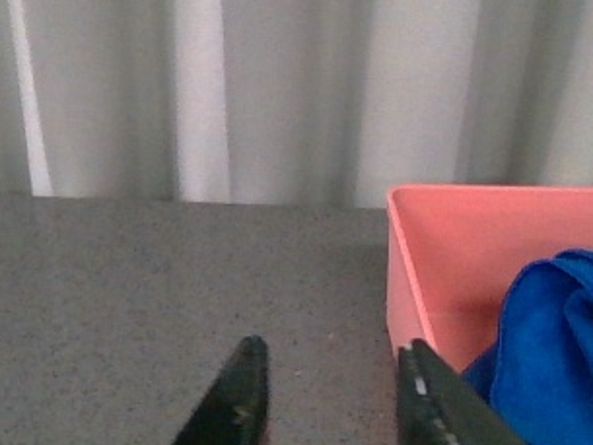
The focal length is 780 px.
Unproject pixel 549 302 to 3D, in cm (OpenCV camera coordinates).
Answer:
(15.6, 4.9, 49.2)

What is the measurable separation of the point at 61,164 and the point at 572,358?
0.458 metres

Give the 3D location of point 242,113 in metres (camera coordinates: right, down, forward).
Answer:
(-0.048, -0.094, 0.664)

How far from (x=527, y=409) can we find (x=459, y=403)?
38.2 centimetres

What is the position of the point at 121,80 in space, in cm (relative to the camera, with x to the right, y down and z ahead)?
(-15.8, -12.8, 68.3)

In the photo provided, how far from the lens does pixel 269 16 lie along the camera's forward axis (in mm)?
627

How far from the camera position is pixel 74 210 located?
0.691 metres

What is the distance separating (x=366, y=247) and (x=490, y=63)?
0.191 m

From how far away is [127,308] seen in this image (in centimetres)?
57.6

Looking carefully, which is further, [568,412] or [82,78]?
[82,78]

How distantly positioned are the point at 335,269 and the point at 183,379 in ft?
0.552

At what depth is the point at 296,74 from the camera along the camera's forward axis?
2.191ft

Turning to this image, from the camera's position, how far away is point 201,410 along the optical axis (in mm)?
83

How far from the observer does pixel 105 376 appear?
1.690 feet

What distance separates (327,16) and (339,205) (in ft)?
0.600

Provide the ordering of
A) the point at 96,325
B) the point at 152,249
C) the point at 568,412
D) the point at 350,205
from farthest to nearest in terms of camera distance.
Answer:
the point at 350,205 → the point at 152,249 → the point at 96,325 → the point at 568,412

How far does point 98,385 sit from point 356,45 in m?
0.351

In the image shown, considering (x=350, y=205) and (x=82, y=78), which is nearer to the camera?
(x=82, y=78)

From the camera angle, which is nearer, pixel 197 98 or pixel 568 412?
pixel 568 412

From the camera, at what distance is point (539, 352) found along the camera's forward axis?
47.7 cm

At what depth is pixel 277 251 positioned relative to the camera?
0.646m

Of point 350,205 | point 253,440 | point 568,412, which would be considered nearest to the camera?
point 253,440

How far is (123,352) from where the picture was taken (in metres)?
0.534
